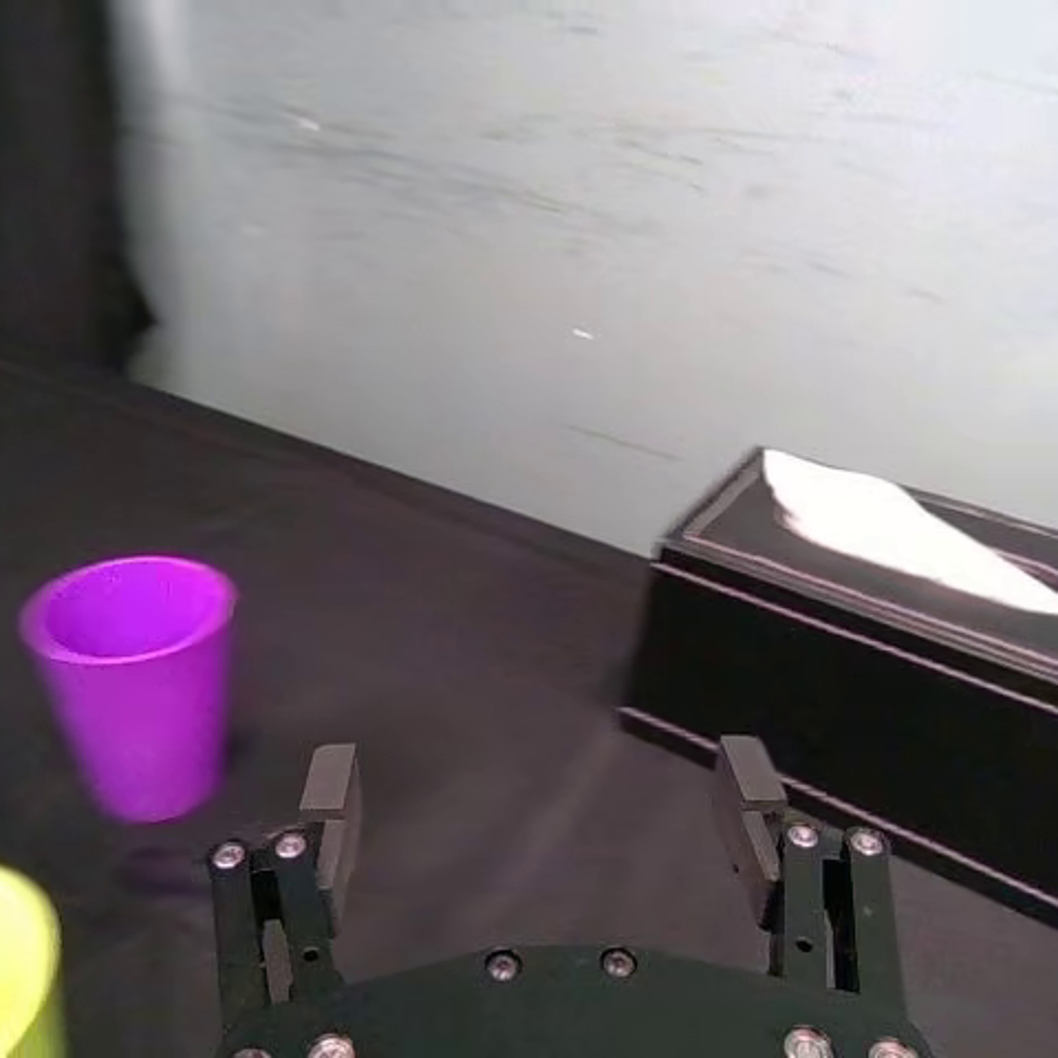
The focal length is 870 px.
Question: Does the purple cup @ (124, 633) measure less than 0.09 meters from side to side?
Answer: yep

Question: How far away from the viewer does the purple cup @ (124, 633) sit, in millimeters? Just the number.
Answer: 326

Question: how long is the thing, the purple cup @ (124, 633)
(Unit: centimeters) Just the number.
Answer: 9.3

